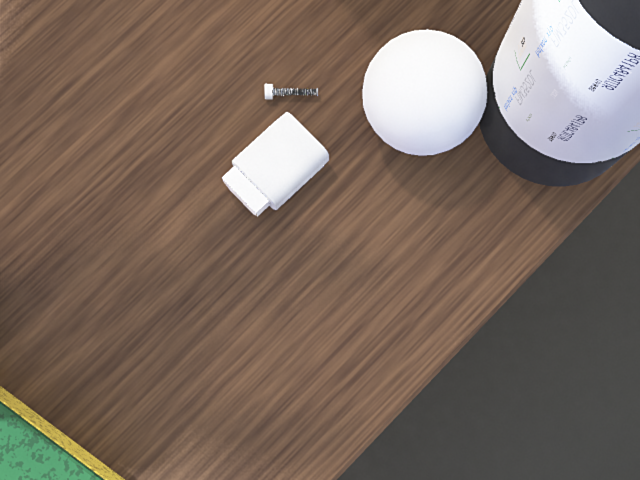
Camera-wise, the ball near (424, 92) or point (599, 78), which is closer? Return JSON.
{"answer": "point (599, 78)"}

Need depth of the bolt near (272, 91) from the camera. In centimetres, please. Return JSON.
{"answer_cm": 40.8}

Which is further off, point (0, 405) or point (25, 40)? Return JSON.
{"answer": "point (25, 40)"}

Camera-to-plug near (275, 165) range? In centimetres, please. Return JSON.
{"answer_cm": 38.8}

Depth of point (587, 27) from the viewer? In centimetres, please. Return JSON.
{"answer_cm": 26.5}

